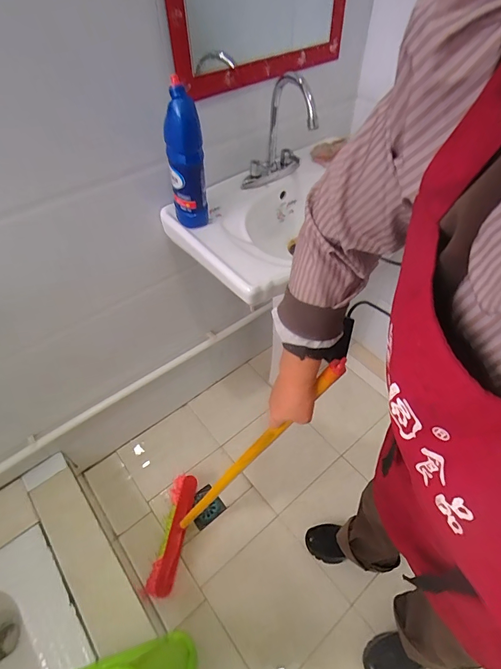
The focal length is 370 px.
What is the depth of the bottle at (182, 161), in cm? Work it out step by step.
Opposite edges: (174, 74), (194, 229)
Actual span ~ 31.2 cm
Span in pixels = sqrt((194 - 174)**2 + (229 - 74)**2) = 156 px
Distance = focal length * actual span / span in pixels = 370 * 31.2 / 156 = 74.0 cm
